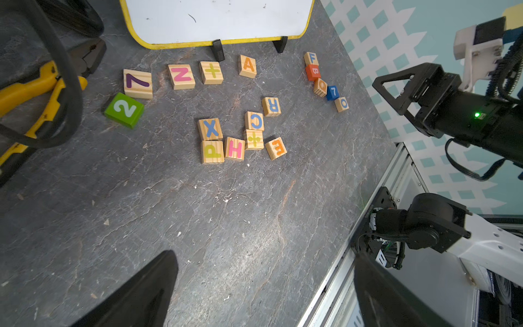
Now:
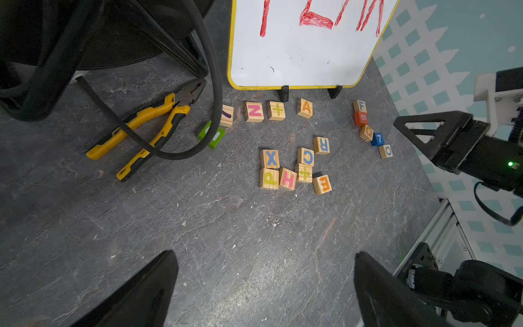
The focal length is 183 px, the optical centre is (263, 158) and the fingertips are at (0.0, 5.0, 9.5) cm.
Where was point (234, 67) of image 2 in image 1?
[136, 18]
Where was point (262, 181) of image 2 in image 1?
[203, 155]
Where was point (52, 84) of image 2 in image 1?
out of view
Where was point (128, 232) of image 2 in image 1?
[22, 249]
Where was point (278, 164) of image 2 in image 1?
[221, 133]
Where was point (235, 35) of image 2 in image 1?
out of view
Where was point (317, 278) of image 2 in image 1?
[281, 244]
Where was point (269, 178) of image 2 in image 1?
[211, 151]
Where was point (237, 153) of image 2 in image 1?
[168, 129]
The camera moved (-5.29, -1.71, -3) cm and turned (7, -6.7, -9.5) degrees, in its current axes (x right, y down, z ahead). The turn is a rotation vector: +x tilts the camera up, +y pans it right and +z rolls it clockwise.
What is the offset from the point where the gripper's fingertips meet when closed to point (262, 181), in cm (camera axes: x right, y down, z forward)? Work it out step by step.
In image 1: (203, 155)
Lens distortion: small
With the camera's turn undone = (203, 155) rotated by (-7, 6.7, 9.5) degrees = (225, 169)
Shift in x = 225 - 262 = -37 px
Pixels from centre = 225 - 263 = -38 px
Depth = (focal length * move right - pixels from centre * move ahead) / shift = (183 * (-5.29) - (-38) * (-3)) / (-37) = (-968.07 - 114) / (-37) = -1082.07 / (-37) = 29.2 cm
Right of the camera ~ -0.2 cm
Down from the camera ~ 3.3 cm
From the fingertips = (right, down, depth) - fingertips = (-0.2, 3.3, 29.2) - (0.0, 5.0, 9.5) = (-0.2, -1.7, 19.7) cm
Between the fingers? no
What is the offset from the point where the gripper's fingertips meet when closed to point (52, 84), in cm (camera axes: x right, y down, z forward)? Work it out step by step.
In image 1: out of view, so can't triangulate
Depth by eye ~ 15.3 cm
Right of the camera ~ -17.8 cm
Down from the camera ~ -5.8 cm
From the fingertips = (right, down, depth) - fingertips = (-17.8, -5.8, 15.3) - (0.0, 5.0, 9.5) = (-17.8, -10.8, 5.8) cm
Between the fingers? no
